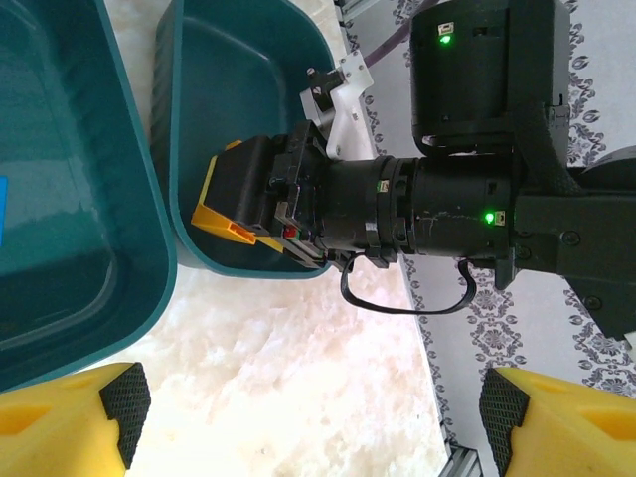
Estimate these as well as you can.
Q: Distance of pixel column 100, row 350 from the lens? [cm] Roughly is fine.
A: ~20 cm
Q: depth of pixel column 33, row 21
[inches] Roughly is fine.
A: ~10 in
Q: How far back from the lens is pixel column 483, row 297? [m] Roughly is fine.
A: ~0.56 m
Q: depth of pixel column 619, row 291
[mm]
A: ~154 mm
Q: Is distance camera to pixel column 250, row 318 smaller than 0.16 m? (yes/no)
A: No
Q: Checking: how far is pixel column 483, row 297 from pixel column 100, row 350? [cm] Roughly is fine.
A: ~50 cm
